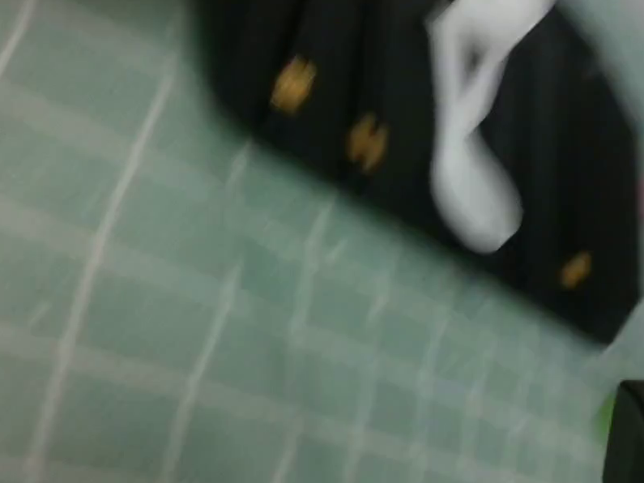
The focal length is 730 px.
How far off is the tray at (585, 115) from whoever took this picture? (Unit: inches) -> 21.1 inches
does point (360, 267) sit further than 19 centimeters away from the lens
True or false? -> true
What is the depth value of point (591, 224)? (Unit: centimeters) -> 52.9 centimeters
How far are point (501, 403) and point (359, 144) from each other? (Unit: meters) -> 0.185 meters
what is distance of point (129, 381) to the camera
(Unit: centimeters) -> 23.8 centimeters
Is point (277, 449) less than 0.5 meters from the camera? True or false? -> true
